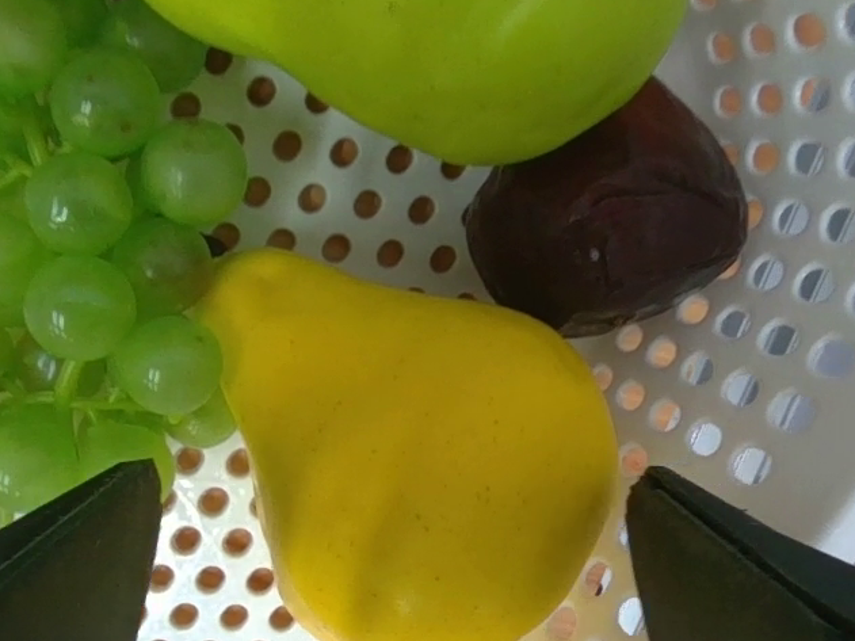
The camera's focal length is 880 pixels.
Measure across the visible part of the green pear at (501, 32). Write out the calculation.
Physical span ~ 7.9 cm
Edges: (184, 32), (675, 32)
Apparent span = 675 - 184 = 491 px
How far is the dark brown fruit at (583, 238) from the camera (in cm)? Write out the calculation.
Physical span ~ 5.0 cm
Edges: (489, 294), (725, 156)
Apparent span = sqrt((725 - 489)**2 + (294 - 156)**2) = 273 px
Distance from the camera = focal length * physical span / apparent span = 880 * 5.0 / 273 = 16.1 cm
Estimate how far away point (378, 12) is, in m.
0.119
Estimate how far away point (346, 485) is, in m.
0.142
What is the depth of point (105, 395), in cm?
16.0
